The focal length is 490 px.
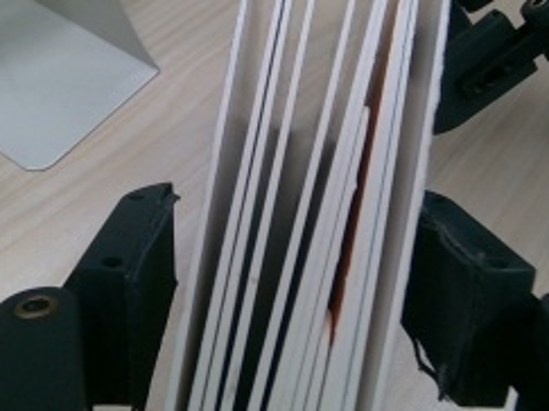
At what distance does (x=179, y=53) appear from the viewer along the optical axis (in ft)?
0.857

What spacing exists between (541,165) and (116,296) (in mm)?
234

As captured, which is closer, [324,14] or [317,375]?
[317,375]

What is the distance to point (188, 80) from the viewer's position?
0.251 meters

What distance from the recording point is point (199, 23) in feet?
0.905

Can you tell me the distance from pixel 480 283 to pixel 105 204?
16.8cm

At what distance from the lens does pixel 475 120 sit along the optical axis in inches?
10.13

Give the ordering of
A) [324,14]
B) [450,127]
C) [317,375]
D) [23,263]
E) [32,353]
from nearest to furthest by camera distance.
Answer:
1. [32,353]
2. [317,375]
3. [450,127]
4. [23,263]
5. [324,14]

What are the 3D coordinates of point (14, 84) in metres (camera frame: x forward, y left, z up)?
(0.236, 0.130, 0.061)

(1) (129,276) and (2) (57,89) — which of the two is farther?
(2) (57,89)

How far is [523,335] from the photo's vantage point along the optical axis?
0.252 feet

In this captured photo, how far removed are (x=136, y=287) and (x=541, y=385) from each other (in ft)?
0.196

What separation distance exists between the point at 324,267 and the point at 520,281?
0.029 meters

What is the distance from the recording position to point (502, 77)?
15.7 cm

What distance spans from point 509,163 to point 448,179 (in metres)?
0.035

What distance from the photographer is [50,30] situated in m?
0.259

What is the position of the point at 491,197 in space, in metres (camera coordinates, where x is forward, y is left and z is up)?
(0.233, -0.099, 0.004)

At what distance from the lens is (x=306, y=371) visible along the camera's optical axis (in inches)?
3.14

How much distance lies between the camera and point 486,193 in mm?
234

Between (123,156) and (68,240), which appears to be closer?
(68,240)

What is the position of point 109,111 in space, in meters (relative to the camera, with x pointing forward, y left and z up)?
(0.233, 0.080, 0.046)

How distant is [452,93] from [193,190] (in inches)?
4.42

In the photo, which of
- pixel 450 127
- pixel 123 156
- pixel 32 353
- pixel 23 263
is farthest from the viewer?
pixel 123 156
